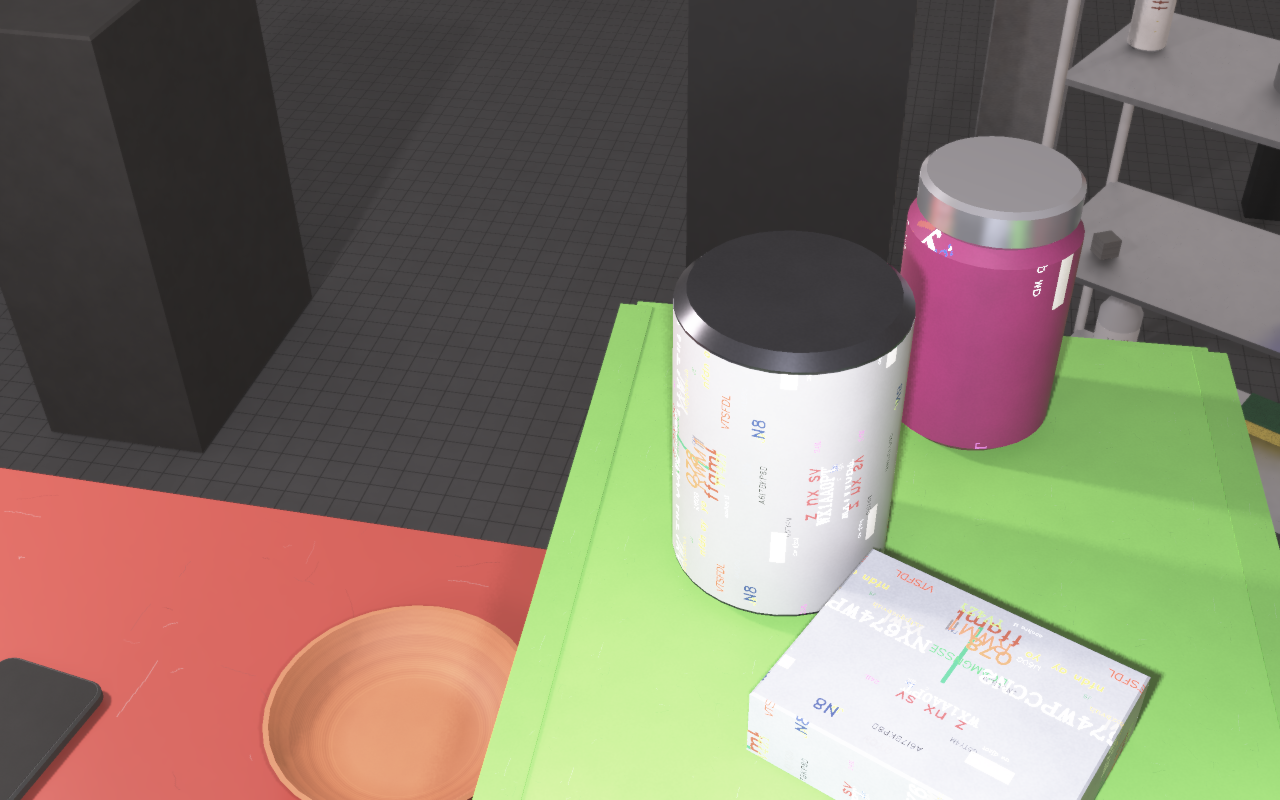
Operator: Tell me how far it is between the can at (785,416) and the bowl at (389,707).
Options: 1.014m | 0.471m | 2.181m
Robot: 0.471m
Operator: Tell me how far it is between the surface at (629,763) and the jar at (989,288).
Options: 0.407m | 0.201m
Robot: 0.201m
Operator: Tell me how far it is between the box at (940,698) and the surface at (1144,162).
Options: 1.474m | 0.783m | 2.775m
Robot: 2.775m
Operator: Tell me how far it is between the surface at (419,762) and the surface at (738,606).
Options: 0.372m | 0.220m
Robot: 0.372m
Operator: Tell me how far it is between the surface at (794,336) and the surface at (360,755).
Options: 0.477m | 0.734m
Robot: 0.477m
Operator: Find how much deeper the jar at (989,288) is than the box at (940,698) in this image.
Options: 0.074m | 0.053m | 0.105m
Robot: 0.074m
